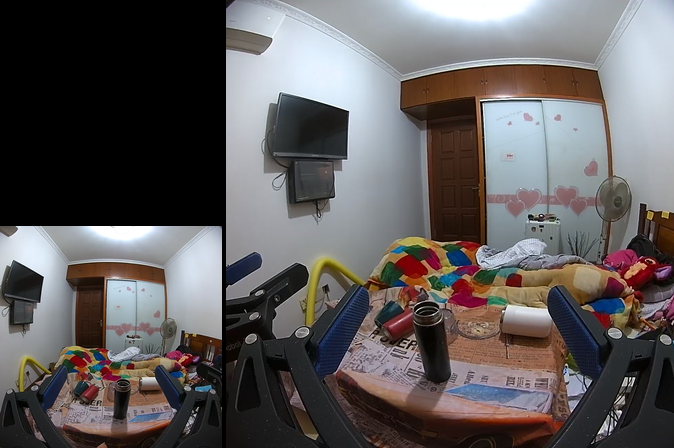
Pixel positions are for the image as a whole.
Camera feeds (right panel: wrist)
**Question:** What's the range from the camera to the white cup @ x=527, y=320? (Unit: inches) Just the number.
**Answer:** 19.4

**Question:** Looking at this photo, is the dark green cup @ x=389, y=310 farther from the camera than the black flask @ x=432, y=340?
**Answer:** Yes.

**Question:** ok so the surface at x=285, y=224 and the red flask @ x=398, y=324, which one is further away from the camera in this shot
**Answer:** surface at x=285, y=224

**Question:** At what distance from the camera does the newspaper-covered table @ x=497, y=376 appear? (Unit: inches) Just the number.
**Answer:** 15.5

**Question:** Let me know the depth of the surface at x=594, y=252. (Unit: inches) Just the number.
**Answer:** 77.5

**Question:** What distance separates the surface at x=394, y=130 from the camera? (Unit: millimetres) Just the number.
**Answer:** 2422

